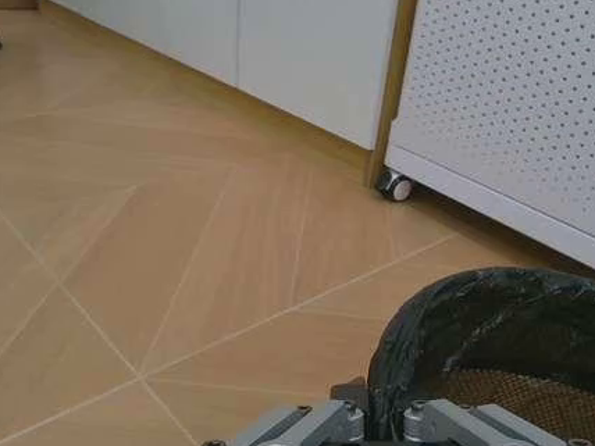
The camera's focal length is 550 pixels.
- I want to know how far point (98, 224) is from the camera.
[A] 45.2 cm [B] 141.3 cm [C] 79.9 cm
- [C]
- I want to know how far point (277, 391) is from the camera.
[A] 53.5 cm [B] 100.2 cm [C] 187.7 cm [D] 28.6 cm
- [A]
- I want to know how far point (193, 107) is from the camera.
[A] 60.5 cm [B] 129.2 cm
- [B]
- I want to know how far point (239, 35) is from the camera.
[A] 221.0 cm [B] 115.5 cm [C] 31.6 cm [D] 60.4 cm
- [B]
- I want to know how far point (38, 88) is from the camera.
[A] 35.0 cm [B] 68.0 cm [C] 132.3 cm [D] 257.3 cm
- [C]
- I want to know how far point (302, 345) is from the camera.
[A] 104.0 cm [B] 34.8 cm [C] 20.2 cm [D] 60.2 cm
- [D]
